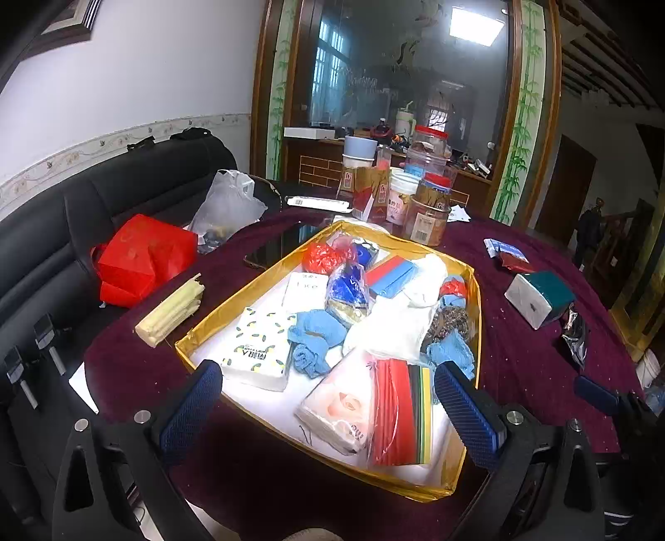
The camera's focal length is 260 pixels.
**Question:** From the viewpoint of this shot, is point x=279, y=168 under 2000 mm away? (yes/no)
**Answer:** yes

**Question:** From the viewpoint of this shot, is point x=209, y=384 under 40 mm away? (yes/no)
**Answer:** no

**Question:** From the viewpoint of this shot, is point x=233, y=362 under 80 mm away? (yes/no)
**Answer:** no

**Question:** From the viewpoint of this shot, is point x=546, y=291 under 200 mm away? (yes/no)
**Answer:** no

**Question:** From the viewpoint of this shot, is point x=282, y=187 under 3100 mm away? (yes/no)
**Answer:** yes

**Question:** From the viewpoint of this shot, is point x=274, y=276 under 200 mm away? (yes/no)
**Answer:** no

